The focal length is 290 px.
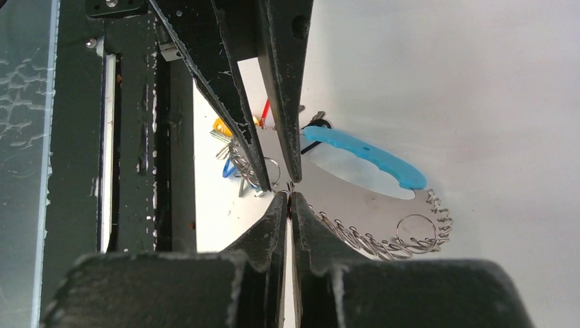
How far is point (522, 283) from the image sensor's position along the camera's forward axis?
25.2 centimetres

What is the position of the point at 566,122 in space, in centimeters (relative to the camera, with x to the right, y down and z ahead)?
(25.3, -3.8, 26.9)

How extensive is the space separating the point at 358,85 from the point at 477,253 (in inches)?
7.51

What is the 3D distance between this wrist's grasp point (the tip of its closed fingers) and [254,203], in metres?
0.144

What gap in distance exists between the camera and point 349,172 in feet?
0.927

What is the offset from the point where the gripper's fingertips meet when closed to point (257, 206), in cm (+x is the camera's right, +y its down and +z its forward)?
(-3.2, 2.4, 13.7)

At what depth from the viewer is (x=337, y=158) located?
286 millimetres

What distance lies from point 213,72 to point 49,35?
347 millimetres

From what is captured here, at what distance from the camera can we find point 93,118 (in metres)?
0.312

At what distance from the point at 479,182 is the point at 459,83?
3.85 inches

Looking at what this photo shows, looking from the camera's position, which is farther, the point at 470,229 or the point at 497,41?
the point at 497,41

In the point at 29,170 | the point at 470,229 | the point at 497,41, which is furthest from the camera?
the point at 29,170

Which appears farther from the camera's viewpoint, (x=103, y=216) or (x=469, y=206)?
(x=103, y=216)

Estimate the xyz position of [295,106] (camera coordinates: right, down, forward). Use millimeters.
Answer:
(1, -27, 137)

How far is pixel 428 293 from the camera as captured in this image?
1.23 inches

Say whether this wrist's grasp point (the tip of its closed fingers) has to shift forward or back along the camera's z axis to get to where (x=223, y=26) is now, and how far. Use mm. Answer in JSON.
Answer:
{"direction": "back", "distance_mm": 37}

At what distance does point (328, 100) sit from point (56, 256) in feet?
1.038

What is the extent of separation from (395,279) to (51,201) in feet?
1.240

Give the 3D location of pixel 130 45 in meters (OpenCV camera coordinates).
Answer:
(-0.182, -0.133, 0.326)

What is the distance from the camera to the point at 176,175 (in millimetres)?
312

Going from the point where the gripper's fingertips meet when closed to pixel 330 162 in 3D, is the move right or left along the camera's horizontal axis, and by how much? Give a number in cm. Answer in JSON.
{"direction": "right", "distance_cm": 3.9}

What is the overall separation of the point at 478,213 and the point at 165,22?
28.4cm

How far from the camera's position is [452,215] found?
0.874 ft

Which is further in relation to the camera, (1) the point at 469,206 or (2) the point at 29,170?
(2) the point at 29,170

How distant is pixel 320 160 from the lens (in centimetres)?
28.8

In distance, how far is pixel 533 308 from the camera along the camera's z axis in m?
0.248

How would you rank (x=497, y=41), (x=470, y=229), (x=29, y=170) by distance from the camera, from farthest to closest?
1. (x=29, y=170)
2. (x=497, y=41)
3. (x=470, y=229)
